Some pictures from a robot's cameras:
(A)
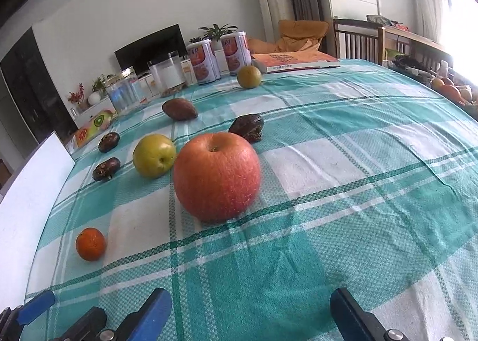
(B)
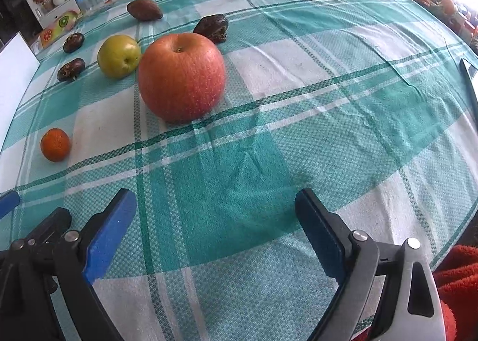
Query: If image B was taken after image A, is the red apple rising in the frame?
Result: Yes.
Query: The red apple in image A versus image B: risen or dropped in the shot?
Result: Dropped.
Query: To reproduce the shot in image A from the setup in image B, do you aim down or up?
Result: Up.
